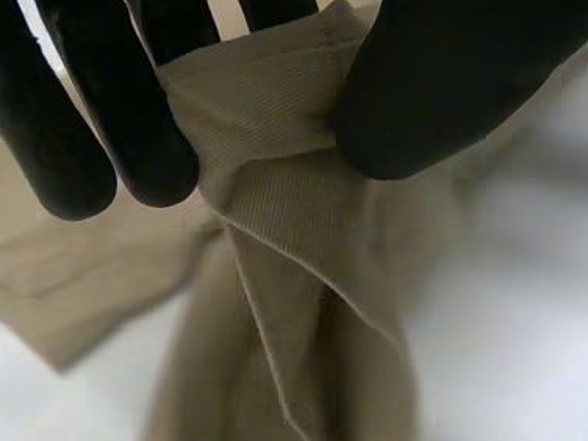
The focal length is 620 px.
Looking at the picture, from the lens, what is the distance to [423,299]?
266 millimetres

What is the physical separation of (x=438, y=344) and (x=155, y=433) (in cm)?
12.6

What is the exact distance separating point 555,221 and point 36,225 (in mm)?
299

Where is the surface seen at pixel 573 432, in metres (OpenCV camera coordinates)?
(0.095, 0.073, 0.221)

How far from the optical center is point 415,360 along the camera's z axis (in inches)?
9.89

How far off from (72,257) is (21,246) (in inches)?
1.87

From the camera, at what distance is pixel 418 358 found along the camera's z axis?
0.251 m

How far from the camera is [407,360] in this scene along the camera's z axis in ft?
0.793

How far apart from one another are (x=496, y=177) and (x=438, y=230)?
37 mm

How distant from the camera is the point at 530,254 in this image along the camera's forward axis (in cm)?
26.2

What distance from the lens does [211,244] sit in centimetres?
32.2

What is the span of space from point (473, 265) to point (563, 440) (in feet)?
0.249

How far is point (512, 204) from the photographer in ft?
0.913

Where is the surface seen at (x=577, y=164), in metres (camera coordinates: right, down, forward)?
(0.124, -0.025, 0.280)

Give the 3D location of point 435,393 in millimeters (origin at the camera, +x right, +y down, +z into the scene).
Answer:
(54, 66, 242)

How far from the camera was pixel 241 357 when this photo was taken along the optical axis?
0.889 feet

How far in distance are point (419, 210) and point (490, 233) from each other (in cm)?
3.2

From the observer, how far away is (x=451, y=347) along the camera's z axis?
0.820ft
